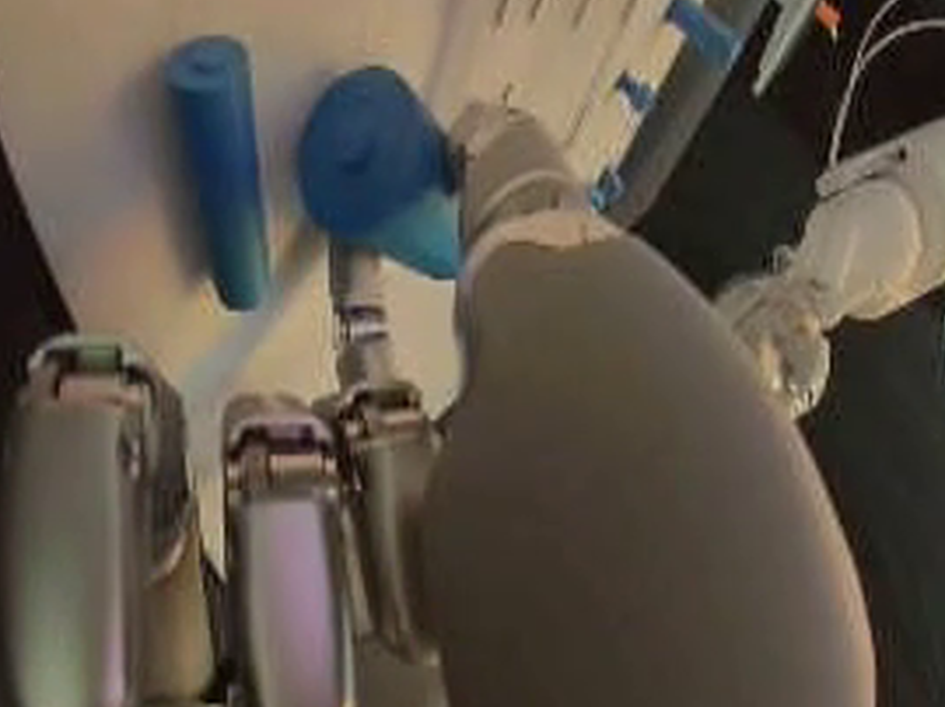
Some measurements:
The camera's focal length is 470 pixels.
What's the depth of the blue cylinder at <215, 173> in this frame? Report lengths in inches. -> 3.1 in
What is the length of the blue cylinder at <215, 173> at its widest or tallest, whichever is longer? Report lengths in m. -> 0.050 m
